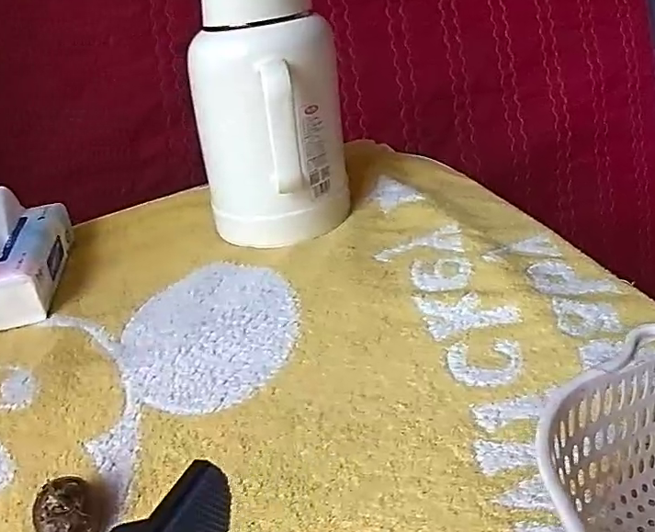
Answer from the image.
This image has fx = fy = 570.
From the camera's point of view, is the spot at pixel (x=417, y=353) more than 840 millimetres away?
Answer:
No
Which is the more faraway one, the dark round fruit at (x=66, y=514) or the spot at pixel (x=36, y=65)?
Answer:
The spot at pixel (x=36, y=65) is deeper.
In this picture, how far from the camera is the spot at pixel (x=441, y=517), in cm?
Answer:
It's roughly 24.3 centimetres from the lens.
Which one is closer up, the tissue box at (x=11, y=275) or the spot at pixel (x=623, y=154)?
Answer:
The tissue box at (x=11, y=275) is closer.
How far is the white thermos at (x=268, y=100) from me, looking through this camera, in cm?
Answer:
38.7 centimetres, roughly.
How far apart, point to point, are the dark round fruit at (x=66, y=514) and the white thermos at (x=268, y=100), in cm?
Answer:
It's about 29.0 centimetres.
